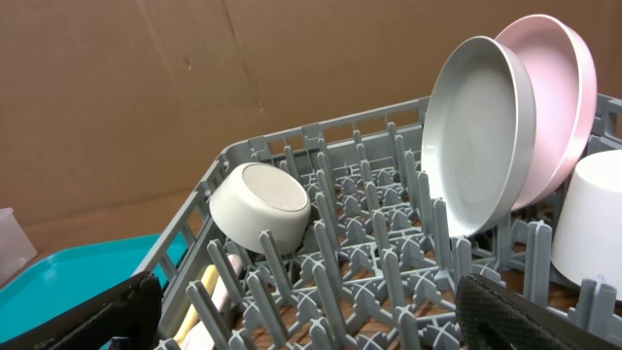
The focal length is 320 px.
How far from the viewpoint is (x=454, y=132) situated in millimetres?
338

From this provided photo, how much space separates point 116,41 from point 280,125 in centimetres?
32.7

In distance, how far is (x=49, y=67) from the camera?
0.587 m

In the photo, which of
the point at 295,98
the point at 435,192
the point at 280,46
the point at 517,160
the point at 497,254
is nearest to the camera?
the point at 517,160

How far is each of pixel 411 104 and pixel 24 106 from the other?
0.742 meters

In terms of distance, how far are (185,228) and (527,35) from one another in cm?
39.7

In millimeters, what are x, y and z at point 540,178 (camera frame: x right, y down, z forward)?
(186, 4, 250)

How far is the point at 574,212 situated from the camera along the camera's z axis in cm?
22.0

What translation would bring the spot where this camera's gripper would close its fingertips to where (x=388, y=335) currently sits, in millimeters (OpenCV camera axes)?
(64, 94, 154)

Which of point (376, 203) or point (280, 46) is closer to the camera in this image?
point (376, 203)

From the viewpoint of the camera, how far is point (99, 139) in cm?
64.7

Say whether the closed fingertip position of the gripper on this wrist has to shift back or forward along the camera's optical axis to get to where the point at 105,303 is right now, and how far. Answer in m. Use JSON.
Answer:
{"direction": "back", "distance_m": 0.024}

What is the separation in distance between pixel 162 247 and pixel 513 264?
331mm

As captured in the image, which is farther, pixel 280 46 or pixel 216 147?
pixel 216 147

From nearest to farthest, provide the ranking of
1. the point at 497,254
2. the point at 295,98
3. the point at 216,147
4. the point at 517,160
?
1. the point at 517,160
2. the point at 497,254
3. the point at 295,98
4. the point at 216,147

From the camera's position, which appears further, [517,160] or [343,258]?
[343,258]

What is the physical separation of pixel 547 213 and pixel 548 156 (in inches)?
3.67

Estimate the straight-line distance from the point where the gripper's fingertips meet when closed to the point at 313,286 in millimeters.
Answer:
252

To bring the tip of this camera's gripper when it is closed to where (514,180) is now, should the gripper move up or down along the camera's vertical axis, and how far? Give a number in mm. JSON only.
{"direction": "up", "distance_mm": 30}

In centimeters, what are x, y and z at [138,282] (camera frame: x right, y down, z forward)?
(-4.5, 2.9, 8.3)

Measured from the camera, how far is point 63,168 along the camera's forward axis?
2.250 ft

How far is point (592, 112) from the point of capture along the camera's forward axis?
222 millimetres

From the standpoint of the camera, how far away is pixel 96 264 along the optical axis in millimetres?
499

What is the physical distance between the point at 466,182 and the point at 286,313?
0.216 metres

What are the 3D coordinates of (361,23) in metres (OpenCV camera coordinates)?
(0.088, -0.249, 0.522)

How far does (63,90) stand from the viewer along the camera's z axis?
1.984ft

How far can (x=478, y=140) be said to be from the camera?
0.965ft
